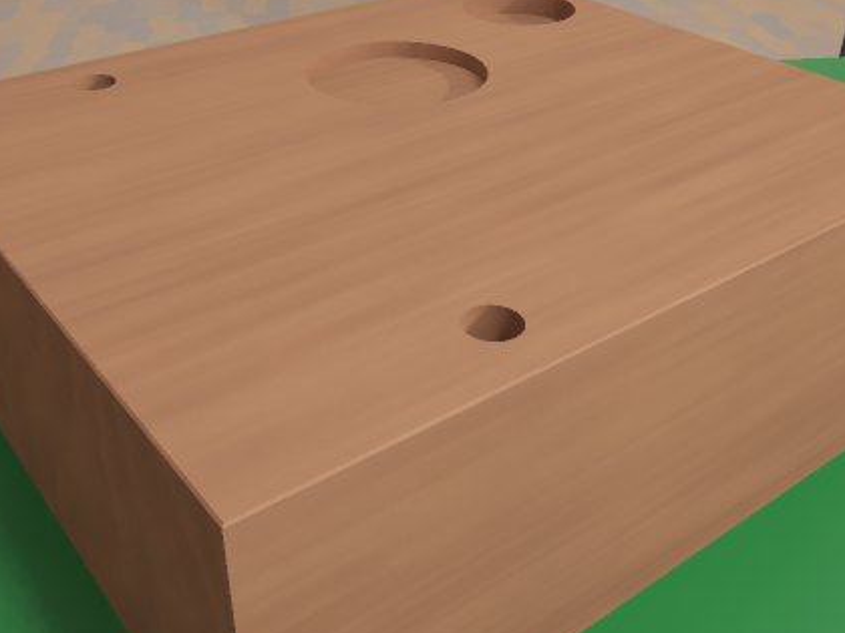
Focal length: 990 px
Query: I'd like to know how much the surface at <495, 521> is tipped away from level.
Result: about 90°
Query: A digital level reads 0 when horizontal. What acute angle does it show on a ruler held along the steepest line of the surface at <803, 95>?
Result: about 0°
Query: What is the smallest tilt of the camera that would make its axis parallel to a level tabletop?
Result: about 34°
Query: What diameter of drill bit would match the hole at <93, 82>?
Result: about 1.1 cm
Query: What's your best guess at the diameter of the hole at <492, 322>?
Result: about 1.1 cm
